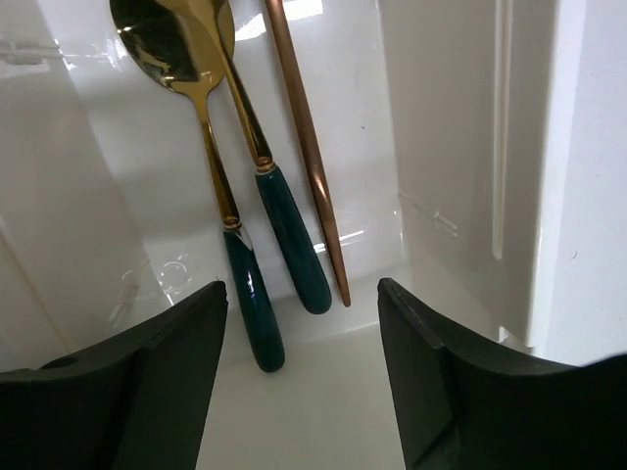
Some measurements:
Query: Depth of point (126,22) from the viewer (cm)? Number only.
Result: 13.1
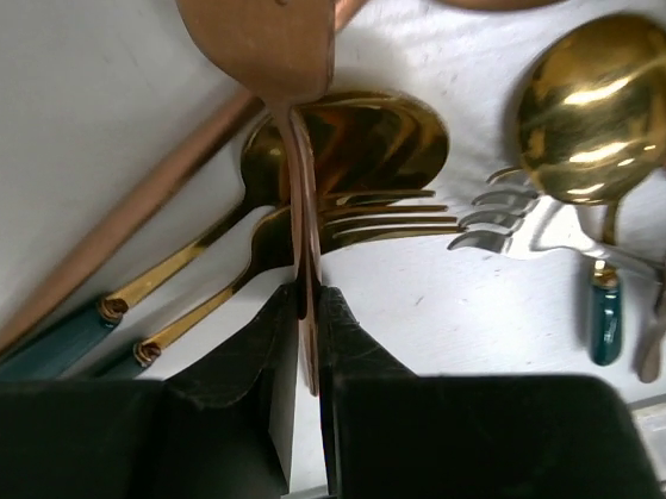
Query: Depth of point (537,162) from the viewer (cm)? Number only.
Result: 11.4
